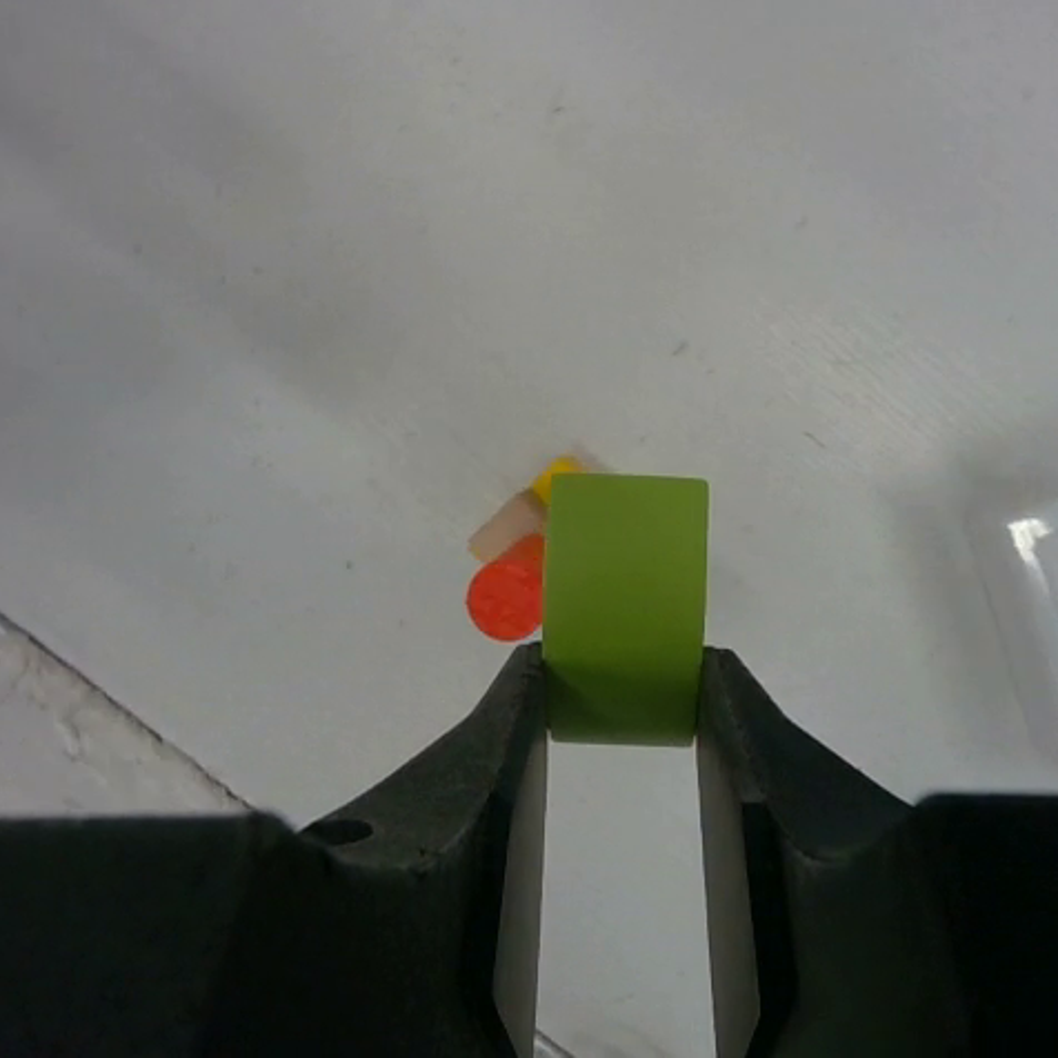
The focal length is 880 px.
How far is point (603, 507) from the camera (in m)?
0.119
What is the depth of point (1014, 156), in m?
0.297
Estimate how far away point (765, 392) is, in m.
0.332
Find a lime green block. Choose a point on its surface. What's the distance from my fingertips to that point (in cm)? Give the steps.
Where the fingertips would meet: at (631, 643), depth ≈ 14.9 cm
Lime green block: at (625, 552), depth ≈ 11.9 cm
Forward = object depth - fingertip depth = 11.9 - 14.9 = -3.0 cm
Right of the fingertips ≈ -0.1 cm
Down from the fingertips ≈ -1.6 cm
Total distance = sqrt(forward^2 + right^2 + down^2) = sqrt((-3.0)^2 + (-0.1)^2 + (-1.6)^2) = 3.4 cm
